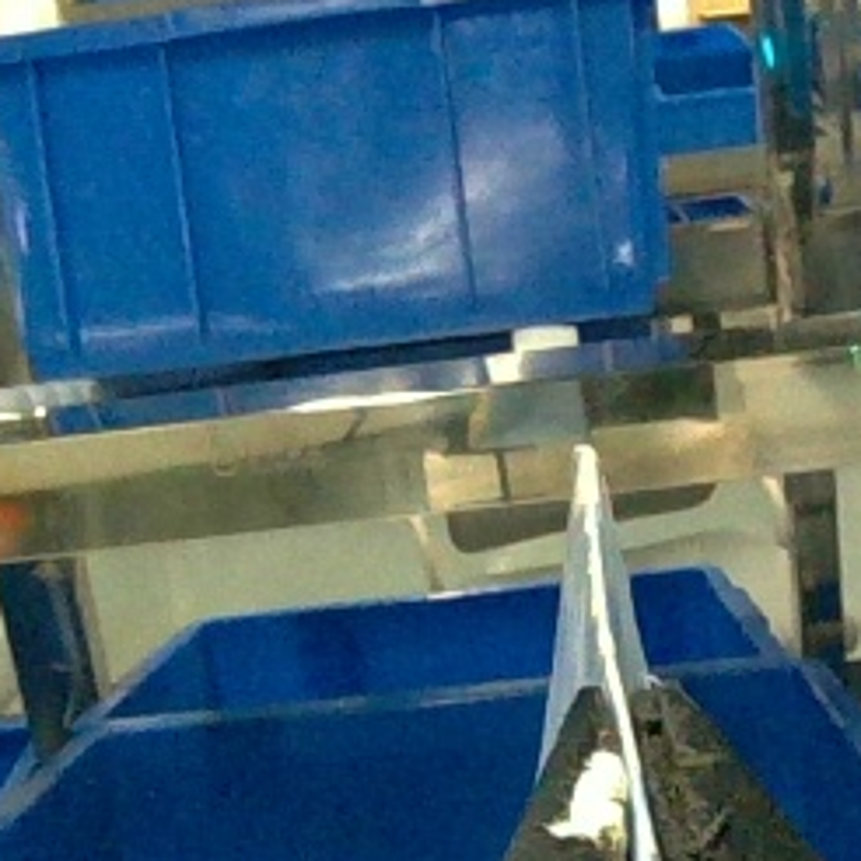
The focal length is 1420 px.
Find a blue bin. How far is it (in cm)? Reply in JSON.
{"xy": [362, 166], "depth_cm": 68.7}
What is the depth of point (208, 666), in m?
1.188
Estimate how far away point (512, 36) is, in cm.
67.6
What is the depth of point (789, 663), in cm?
86.7
